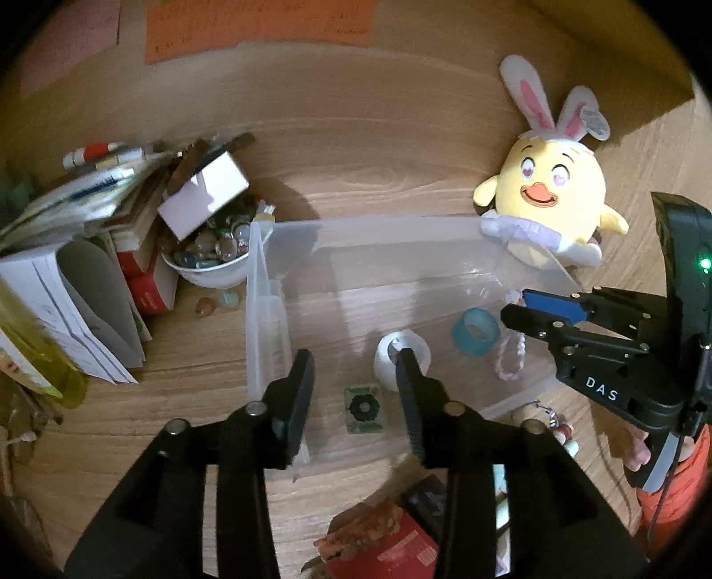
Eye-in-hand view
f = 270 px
Input: I want the depth gap: how far behind the surface at [468, 413] is the surface at [327, 98]?
[A] 42 millimeters
[B] 141 millimeters
[C] 77 millimeters
[D] 259 millimeters
Output: B
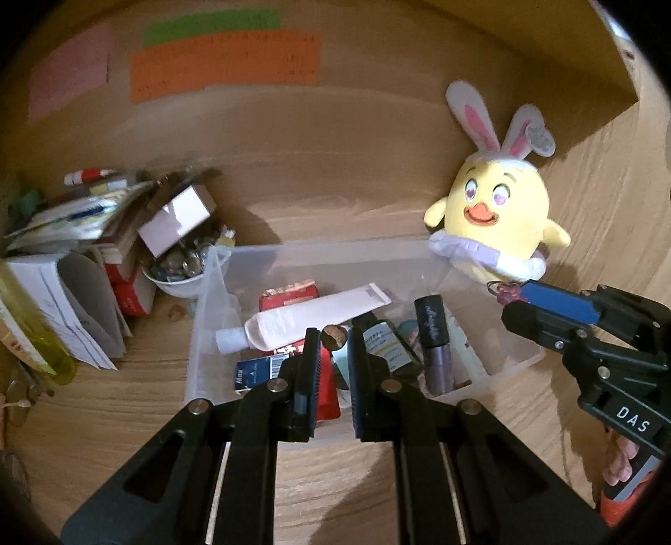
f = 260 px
Input: I want the depth gap: how far behind the surface at [161, 207] is the surface at [514, 272]?
[A] 52 millimeters
[B] 31 millimeters
Output: A
